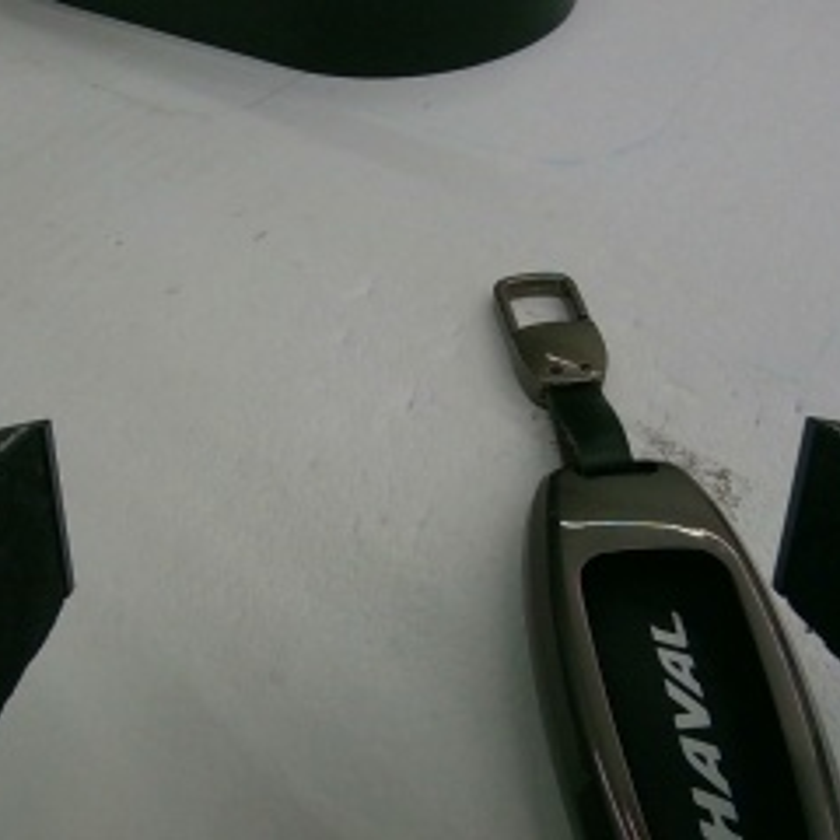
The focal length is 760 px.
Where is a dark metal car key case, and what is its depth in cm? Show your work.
Pixel: (680, 726)
Edges: (530, 602), (738, 539)
Apparent span = sqrt((738 - 530)**2 + (602 - 539)**2) = 217 px
True span ~ 3.7 cm
Depth = focal length * true span / apparent span = 760 * 3.7 / 217 = 13.0 cm
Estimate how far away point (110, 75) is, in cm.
30.8
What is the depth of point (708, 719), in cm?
12.0
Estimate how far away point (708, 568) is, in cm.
13.0
